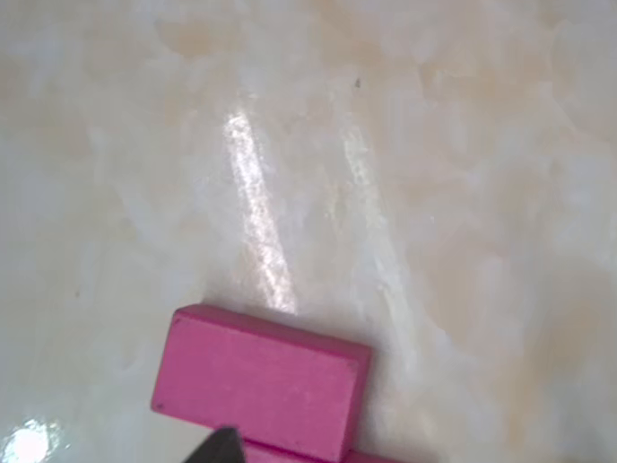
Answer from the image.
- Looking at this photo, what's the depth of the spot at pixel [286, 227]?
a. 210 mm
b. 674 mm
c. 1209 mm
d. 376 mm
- a
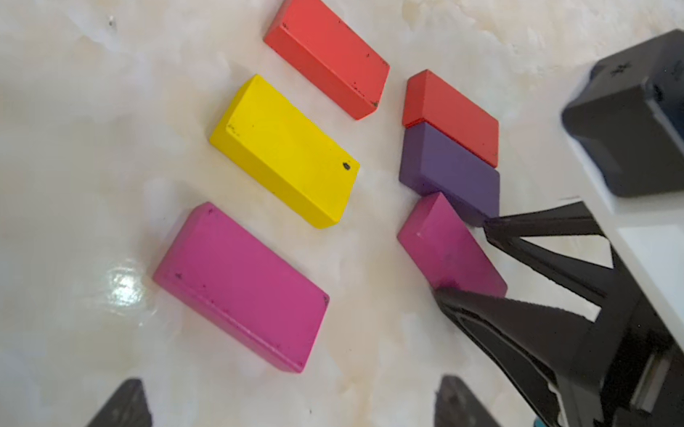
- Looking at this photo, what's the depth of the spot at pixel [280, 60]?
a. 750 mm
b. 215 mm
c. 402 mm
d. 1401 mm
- b
